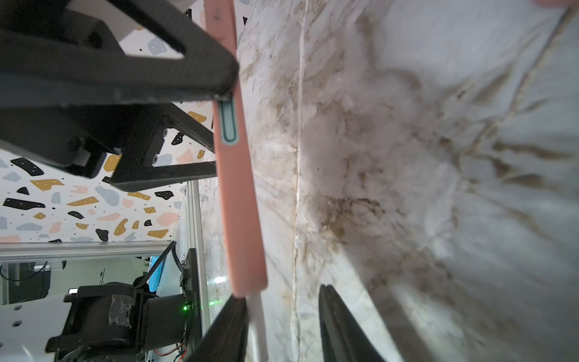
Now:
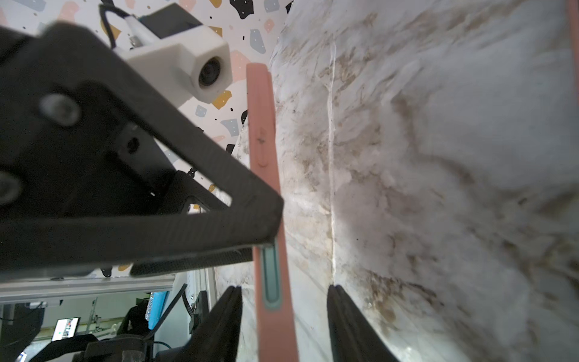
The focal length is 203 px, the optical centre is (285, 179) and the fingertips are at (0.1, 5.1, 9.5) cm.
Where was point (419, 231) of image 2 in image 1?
[370, 147]
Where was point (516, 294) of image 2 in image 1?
[445, 186]
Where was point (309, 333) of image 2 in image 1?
[275, 264]
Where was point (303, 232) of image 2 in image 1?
[273, 174]
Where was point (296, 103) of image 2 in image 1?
[272, 47]
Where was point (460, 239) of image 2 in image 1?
[404, 146]
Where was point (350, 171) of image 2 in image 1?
[316, 104]
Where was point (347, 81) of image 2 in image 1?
[318, 11]
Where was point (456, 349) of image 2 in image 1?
[391, 249]
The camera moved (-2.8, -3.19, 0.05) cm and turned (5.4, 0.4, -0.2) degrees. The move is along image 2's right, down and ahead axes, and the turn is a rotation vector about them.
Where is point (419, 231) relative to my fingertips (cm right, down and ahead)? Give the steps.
In image 1: (370, 147)
Lens distortion: small, but non-square pixels can throw off triangulation
Estimated depth ~ 11.1 cm
Right of the camera ~ 7.3 cm
Down from the camera ~ 2.6 cm
Offset = (right, down, depth) - fingertips = (7.3, 2.6, 11.1) - (0.1, 5.1, 9.5) = (7.2, -2.5, 1.6) cm
Would the fingertips close on that exact spot? no
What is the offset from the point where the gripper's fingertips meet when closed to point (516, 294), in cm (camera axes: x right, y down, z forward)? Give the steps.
In image 1: (445, 186)
Lens distortion: small
Corrected for the turn = (445, 186) rotated by (-5.4, -0.4, 0.2) degrees = (444, 206)
Parallax in y = 206 - 294 = -88 px
Pixels from centre = 206 - 179 = 27 px
Depth = (focal length * move down - pixels from centre * move ahead) / parallax = (203 * (-3.19) - 27 * 0.05) / (-88) = (-647.57 - 1.35) / (-88) = -648.92 / (-88) = 7.4 cm
Right of the camera ~ 8.4 cm
Down from the camera ~ 3.9 cm
Offset = (right, down, depth) - fingertips = (8.4, 3.9, 7.4) - (0.1, 5.1, 9.5) = (8.3, -1.2, -2.1) cm
Would the fingertips close on that exact spot? no
